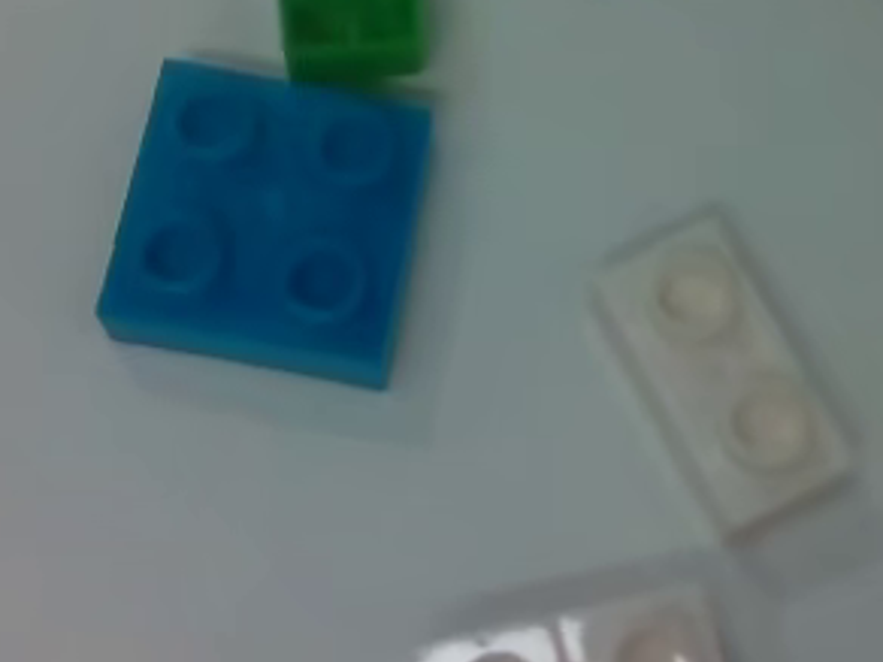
Operator: Teleop here, how wide is the blue block at pixel (267, 219) so I can set the jaws? Tell me briefly.
Robot: 3.1 centimeters or so.
Operator: How far off is the blue block at pixel (267, 219) from whoever took this picture? Tell me briefly.
Robot: Approximately 19.5 centimeters.
